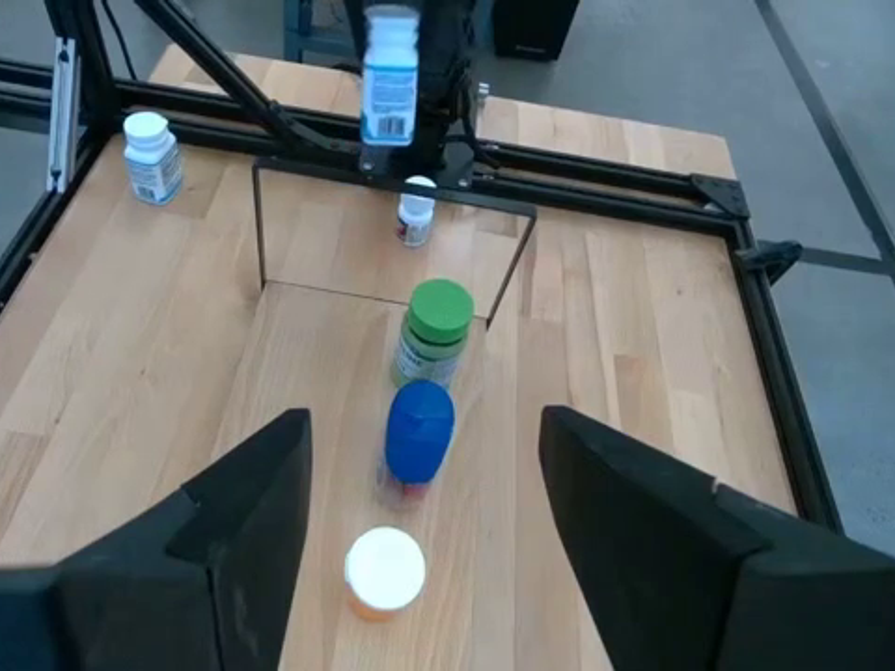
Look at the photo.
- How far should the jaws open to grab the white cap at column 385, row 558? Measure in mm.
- ~44 millimeters
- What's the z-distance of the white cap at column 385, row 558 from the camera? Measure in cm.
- ~34.8 centimeters
